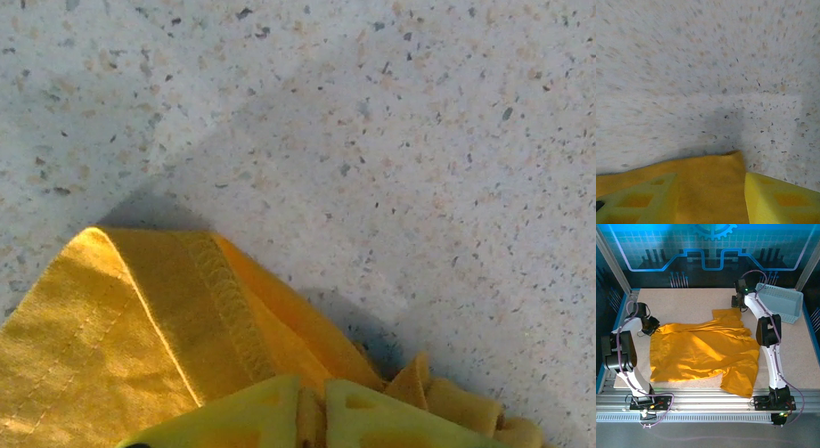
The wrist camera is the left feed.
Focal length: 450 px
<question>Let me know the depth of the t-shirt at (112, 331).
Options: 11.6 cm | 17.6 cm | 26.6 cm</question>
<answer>11.6 cm</answer>
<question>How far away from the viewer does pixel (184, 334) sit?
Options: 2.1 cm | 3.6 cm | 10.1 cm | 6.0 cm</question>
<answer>10.1 cm</answer>
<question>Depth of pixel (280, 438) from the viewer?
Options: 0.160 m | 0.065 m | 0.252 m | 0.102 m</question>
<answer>0.065 m</answer>
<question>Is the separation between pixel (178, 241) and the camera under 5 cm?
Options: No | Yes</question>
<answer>No</answer>
